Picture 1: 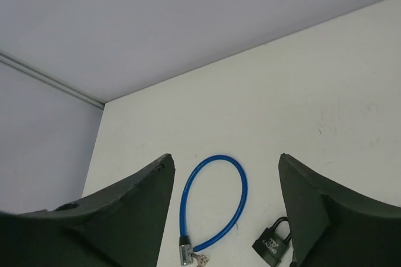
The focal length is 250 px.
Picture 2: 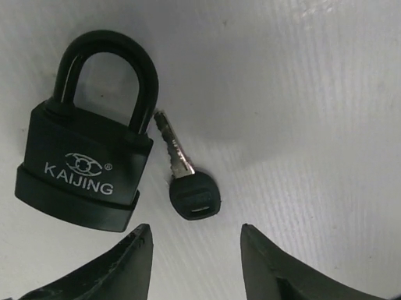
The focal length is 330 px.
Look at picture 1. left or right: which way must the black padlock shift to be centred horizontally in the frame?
left
